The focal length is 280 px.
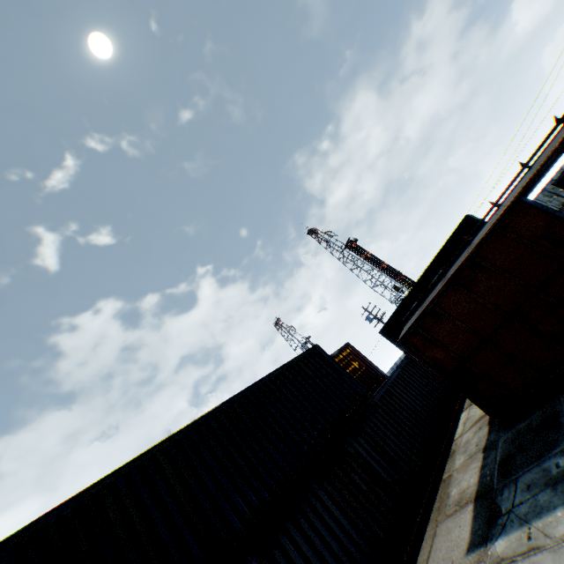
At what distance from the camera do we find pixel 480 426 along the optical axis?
9.37 m

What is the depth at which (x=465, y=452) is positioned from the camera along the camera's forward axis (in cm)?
894

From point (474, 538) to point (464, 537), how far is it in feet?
1.26

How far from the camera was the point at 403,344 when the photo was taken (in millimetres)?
9102

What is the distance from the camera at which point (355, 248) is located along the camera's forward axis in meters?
59.8

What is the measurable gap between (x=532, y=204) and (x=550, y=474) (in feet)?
18.4

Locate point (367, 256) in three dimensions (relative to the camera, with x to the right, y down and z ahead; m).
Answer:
(17.62, -5.39, 58.44)

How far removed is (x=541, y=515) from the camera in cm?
472

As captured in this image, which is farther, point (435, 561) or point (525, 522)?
point (435, 561)

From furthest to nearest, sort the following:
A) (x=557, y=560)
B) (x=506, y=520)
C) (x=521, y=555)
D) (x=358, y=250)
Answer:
(x=358, y=250), (x=506, y=520), (x=521, y=555), (x=557, y=560)

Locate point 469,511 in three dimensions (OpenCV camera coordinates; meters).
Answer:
(4.33, 5.31, 6.52)

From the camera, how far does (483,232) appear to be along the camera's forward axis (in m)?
7.52

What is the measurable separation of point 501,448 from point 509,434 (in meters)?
0.44

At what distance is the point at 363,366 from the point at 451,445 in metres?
6.36

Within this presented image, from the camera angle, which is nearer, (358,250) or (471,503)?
(471,503)

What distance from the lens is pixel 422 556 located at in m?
6.82

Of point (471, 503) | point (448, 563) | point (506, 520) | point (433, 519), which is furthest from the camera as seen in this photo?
point (433, 519)

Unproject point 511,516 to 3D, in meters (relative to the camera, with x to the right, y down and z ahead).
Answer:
(4.29, 4.39, 5.27)

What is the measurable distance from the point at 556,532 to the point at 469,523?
8.16ft

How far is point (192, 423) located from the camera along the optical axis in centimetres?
762

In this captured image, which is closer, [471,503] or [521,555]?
[521,555]

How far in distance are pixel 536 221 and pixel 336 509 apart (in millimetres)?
8613

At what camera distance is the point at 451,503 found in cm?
744
